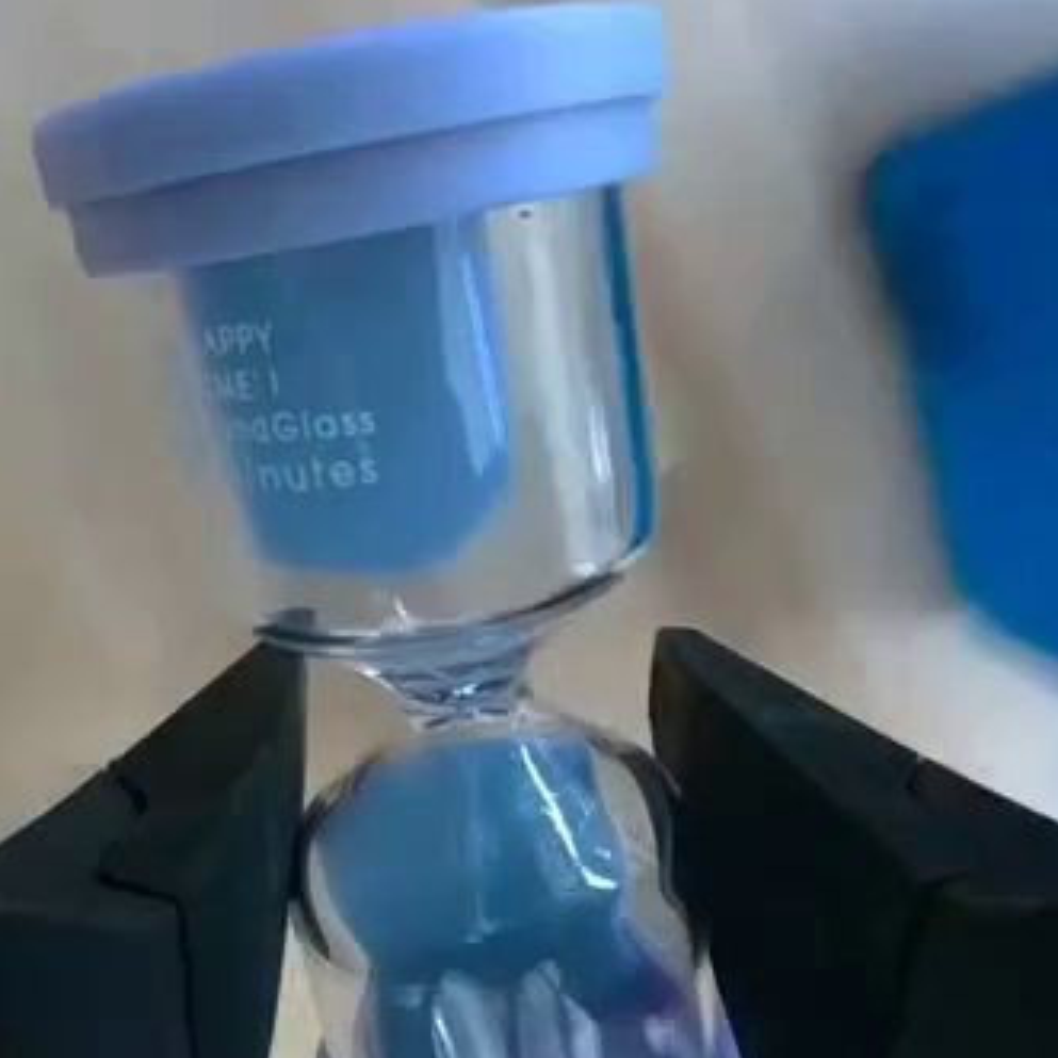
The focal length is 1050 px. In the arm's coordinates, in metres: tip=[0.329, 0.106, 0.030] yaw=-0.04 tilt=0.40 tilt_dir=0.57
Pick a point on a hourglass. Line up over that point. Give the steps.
Hourglass: at (359, 180)
Going straight down, the gripper lands at: (500, 689)
Error right in the image: about -0.026 m
Error up in the image: about 0.045 m
Image right, in the arm's axes = (cos(yaw), sin(yaw)) = (cos(-0.04), sin(-0.04)) = (0.999, -0.040)
Image up, in the arm's axes = (-sin(yaw), cos(yaw)) = (0.040, 0.999)
Move = error right * image right + error up * image up = -0.026 * (0.999, -0.040) + 0.045 * (0.040, 0.999) = (-0.024, 0.046) m
Target = tip + move = (0.329, 0.106) + (-0.024, 0.046) = (0.305, 0.152) m
Distance to move = sqrt((-0.024)^2 + 0.046^2) = 0.052 m
Lined up before the move (within 0.02 m)? 0.052 >= 0.02, so no
